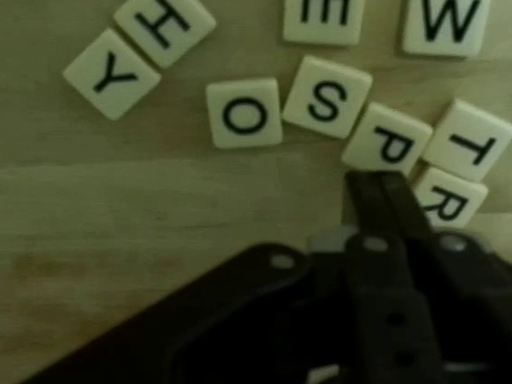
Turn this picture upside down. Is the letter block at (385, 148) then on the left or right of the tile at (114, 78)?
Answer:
left
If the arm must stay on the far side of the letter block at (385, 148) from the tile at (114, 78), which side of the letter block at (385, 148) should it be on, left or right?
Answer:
right
